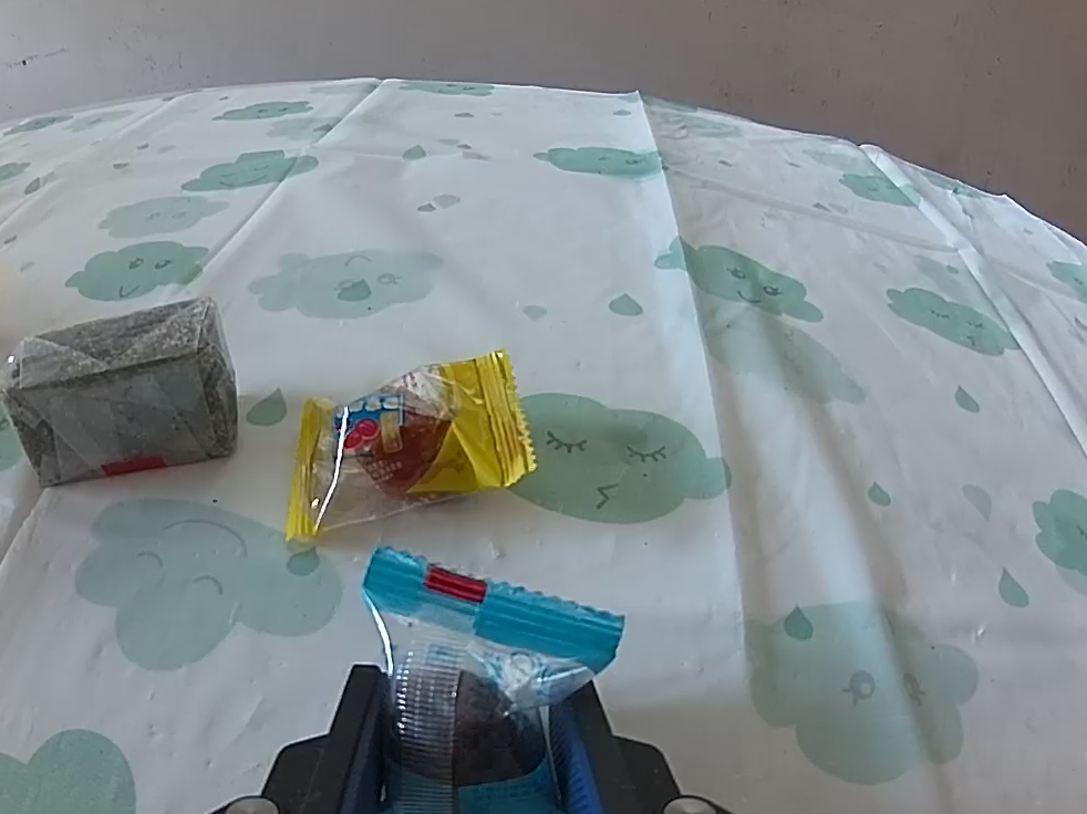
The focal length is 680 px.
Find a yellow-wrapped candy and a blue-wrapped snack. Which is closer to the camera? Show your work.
Yellow-wrapped candy: at (442, 432), depth ≈ 14.8 cm
Blue-wrapped snack: at (478, 657), depth ≈ 10.7 cm
Compare the depths: 10.7 < 14.8
Answer: blue-wrapped snack
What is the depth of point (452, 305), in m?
0.218
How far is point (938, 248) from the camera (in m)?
0.279
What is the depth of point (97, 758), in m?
0.119
